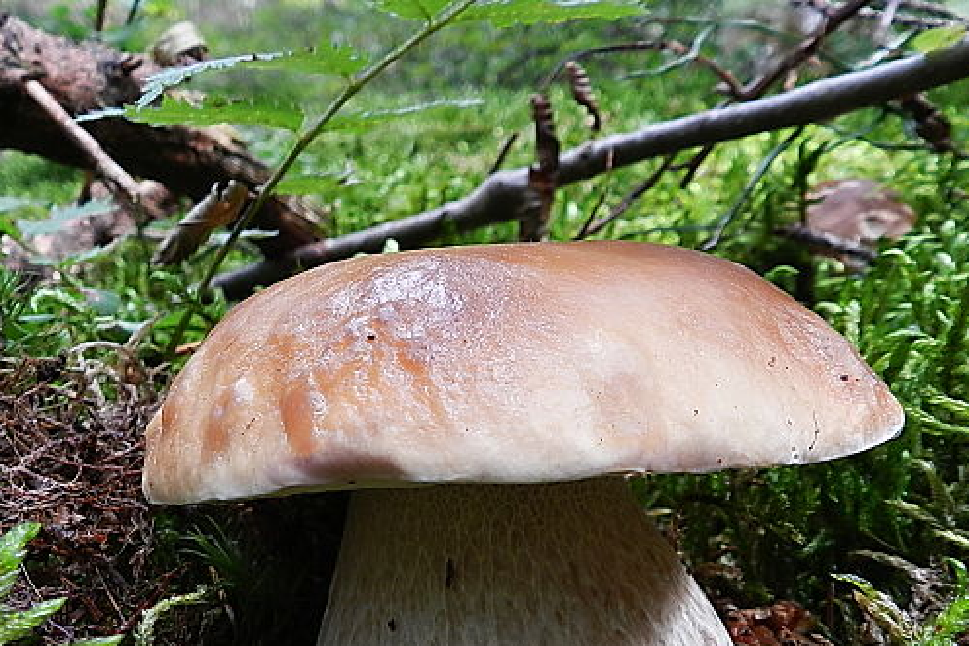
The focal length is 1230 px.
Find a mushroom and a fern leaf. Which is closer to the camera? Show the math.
Mushroom: at (519, 483), depth ≈ 18.7 cm
Fern leaf: at (254, 61), depth ≈ 24.5 cm
Comparison: 18.7 < 24.5
Closer to the camera: mushroom
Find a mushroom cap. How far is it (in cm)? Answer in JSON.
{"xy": [507, 375], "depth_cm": 18.0}
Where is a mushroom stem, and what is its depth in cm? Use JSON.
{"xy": [535, 639], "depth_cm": 21.9}
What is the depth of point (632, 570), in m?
0.230
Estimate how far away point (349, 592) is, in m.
0.233
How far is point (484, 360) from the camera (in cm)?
18.2
